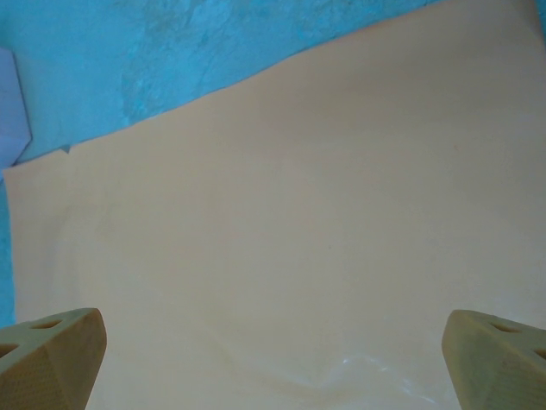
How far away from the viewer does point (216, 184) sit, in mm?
Maybe 255 mm.
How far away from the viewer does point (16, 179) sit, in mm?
Maybe 451 mm.
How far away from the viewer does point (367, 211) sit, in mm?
Maybe 193 mm.
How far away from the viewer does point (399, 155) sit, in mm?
Maybe 183 mm.
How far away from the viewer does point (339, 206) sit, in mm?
Maybe 202 mm.
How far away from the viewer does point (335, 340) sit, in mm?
Maybe 202 mm.
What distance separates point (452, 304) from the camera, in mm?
It's about 169 mm away.
